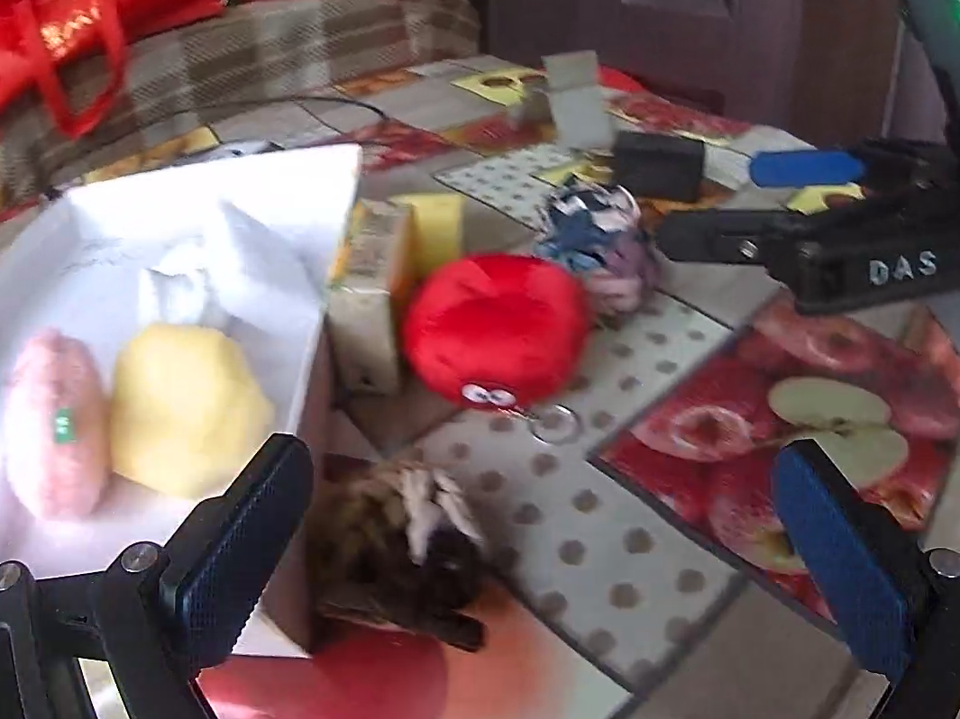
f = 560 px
- Would you say the red plush at (496, 332) is wider than 5.1 inches? Write 1 for yes and 0 for no.
- 0
- What's the camera's distance to the red plush at (496, 332) in inches?
- 7 inches
- From where this photo was taken, how far away is the pink plush at (76, 437) in inches?
- 5 inches
